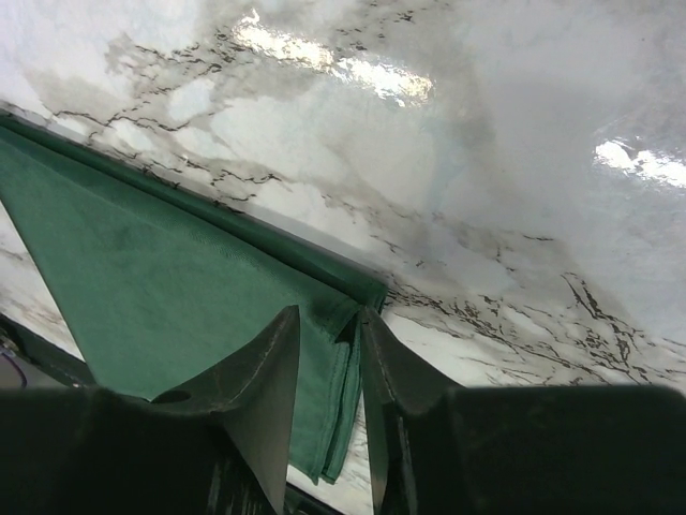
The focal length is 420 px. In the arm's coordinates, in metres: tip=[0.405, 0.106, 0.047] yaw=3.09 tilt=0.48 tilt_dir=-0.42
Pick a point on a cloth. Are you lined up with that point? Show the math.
Cloth: pixel (163, 279)
Spot straight below the gripper: (361, 268)
Offset right in the image ≈ -0.119 m
Offset up in the image ≈ -0.049 m
Image right, in the arm's axes = (cos(yaw), sin(yaw)) = (cos(3.09), sin(3.09)) = (-0.999, 0.052)
Image up, in the arm's axes = (-sin(yaw), cos(yaw)) = (-0.052, -0.999)
Move = offset right × image right + offset up × image up = -0.119 × (-0.999, 0.052) + (-0.049) × (-0.052, -0.999) = (0.121, 0.043) m
New position = tip + move = (0.405, 0.106) + (0.121, 0.043) = (0.526, 0.149) m
Length of the move = √(0.121² + 0.043²) = 0.128 m
Lined up (within 0.02 m)? 0.128 ≥ 0.02, so no
